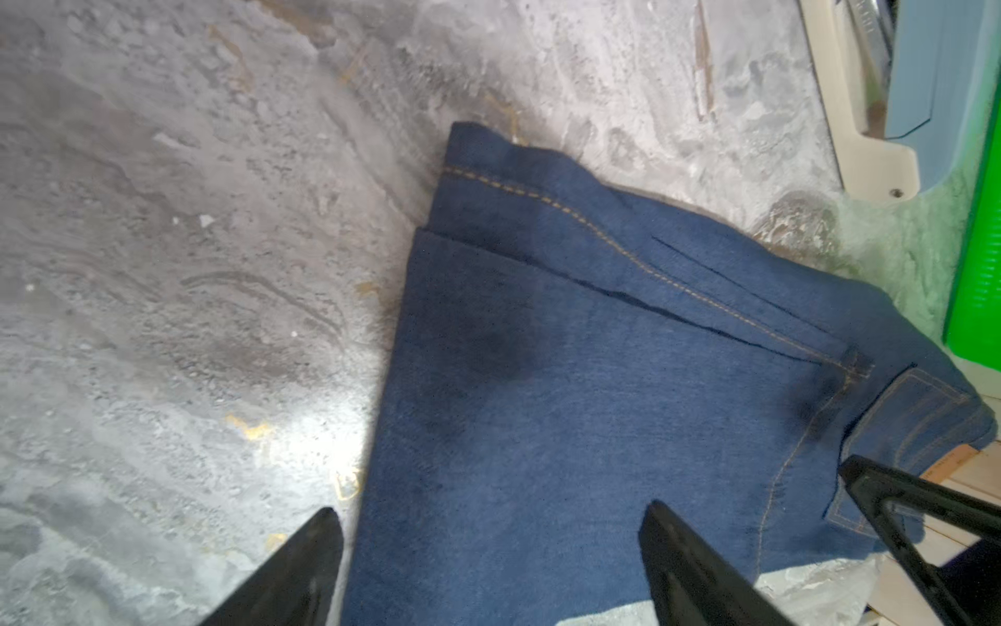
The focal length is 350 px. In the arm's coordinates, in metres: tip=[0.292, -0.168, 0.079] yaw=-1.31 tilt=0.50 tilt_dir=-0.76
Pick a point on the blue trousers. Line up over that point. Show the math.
Blue trousers: at (623, 361)
Spot straight below the gripper: (436, 426)
Gap right in the image ≈ 0.088 m
Gap up in the image ≈ 0.017 m
Image right, in the arm's axes = (cos(yaw), sin(yaw)) = (cos(-1.31), sin(-1.31)) = (0.258, -0.966)
Image up, in the arm's axes = (-sin(yaw), cos(yaw)) = (0.966, 0.258)
Move = gap right * image right + gap up * image up = 0.088 * (0.258, -0.966) + 0.017 * (0.966, 0.258) = (0.039, -0.081) m
Target = tip + move = (0.292, -0.168) + (0.039, -0.081) = (0.331, -0.249) m
Distance to move = sqrt(0.039^2 + (-0.081)^2) = 0.090 m
Lined up before moving (within 0.02 m)? 0.090 >= 0.02, so no
